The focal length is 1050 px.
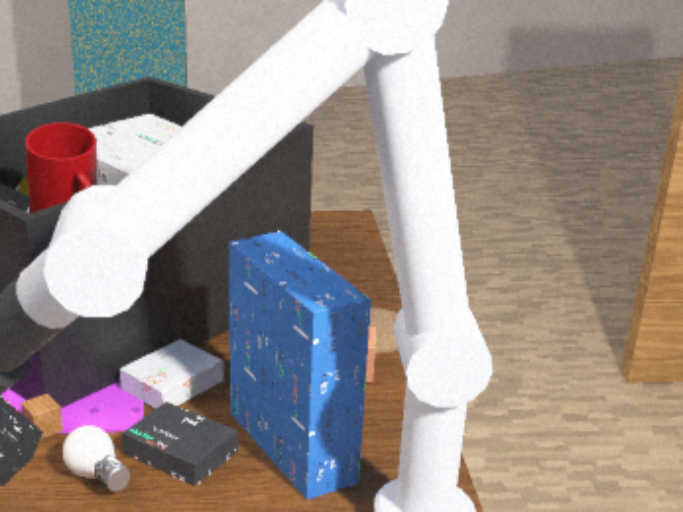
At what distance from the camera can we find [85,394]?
1.093 metres

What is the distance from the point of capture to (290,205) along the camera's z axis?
1.257 metres

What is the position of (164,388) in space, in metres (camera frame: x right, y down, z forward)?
(-0.182, 0.137, 1.068)

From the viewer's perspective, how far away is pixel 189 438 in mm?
996

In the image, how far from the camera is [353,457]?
3.190ft

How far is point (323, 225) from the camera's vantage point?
1542mm

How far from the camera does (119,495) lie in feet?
3.123

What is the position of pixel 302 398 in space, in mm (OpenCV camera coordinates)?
(-35, 126, 930)

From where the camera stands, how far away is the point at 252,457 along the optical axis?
101.8 cm

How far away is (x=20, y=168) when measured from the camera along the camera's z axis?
1.285m

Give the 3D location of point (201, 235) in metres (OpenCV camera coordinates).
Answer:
(-0.154, -0.023, 1.156)

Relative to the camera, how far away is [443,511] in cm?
89.4
